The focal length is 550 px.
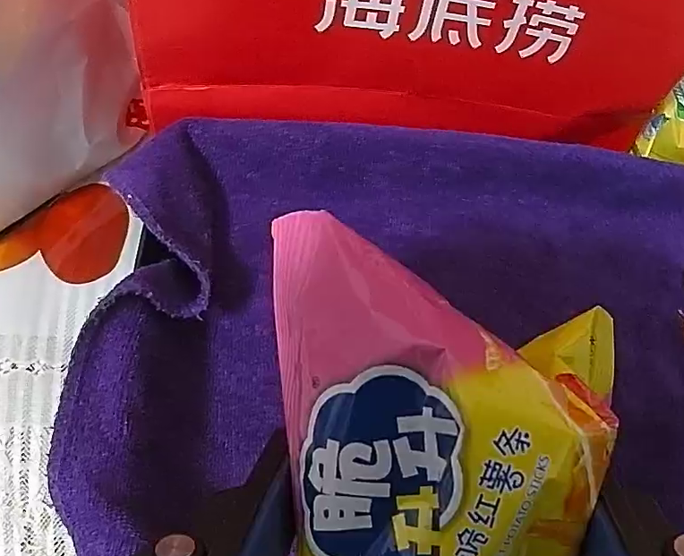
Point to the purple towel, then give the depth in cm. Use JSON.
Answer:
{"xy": [441, 207], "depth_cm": 22.8}

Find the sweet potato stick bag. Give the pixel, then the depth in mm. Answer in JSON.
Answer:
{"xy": [432, 475], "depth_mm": 82}

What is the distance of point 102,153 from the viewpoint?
0.736ft

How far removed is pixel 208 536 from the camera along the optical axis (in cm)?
8.0

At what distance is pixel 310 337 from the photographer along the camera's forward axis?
0.09m

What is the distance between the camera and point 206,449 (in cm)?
17.0

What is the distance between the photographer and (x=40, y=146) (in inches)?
7.60

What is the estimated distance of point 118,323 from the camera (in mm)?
154

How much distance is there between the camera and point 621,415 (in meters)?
0.19

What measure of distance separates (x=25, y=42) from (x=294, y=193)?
0.409ft

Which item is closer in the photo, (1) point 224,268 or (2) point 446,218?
(1) point 224,268

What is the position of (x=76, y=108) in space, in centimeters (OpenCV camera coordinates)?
(-11.1, -6.9, 20.0)

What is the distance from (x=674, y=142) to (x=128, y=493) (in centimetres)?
28.1

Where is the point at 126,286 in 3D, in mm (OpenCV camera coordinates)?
(-65, 2, 156)

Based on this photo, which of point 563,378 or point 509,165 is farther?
point 509,165

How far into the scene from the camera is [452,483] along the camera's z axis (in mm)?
81

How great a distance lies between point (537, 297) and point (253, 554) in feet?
0.56

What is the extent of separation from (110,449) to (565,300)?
0.593 ft
